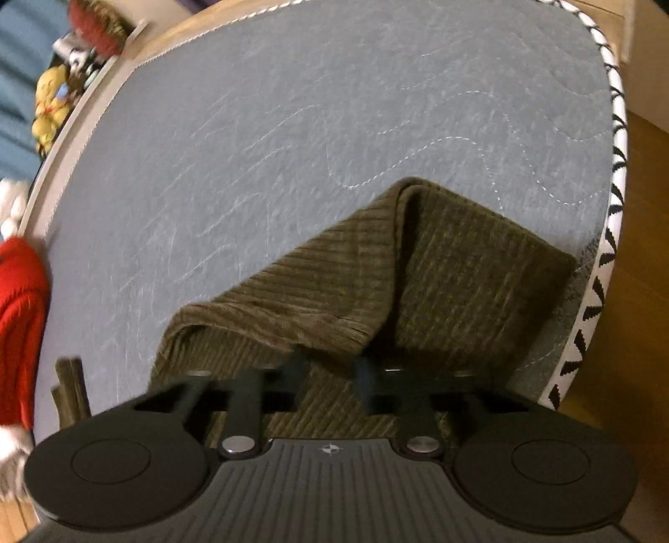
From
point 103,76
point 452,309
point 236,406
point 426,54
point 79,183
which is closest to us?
point 236,406

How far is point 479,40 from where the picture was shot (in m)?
0.162

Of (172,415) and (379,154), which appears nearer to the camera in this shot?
(172,415)

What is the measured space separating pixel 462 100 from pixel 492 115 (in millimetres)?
22

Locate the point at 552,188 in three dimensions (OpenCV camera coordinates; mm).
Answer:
(112, -48, 125)

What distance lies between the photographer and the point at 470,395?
2.93 inches

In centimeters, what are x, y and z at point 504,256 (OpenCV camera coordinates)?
(6.8, -1.0, 10.9)

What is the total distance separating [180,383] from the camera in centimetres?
8.1

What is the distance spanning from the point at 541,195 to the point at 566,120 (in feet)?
0.199

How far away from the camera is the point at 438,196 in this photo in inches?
4.53

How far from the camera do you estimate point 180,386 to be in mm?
80

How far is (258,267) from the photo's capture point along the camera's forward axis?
0.195 m

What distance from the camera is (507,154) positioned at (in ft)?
0.452

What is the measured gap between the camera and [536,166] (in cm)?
13.0

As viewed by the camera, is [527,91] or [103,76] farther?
[103,76]

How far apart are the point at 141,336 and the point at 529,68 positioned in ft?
1.238

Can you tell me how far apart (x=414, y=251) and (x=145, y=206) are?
0.309 m

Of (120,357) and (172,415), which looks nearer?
(172,415)

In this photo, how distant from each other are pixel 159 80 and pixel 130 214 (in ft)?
1.147

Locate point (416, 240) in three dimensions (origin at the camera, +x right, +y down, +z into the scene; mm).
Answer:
(33, -17, 119)

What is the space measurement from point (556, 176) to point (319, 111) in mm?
167

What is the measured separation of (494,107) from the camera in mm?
146

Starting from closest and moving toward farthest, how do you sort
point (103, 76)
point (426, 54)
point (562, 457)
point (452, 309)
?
point (562, 457)
point (452, 309)
point (426, 54)
point (103, 76)
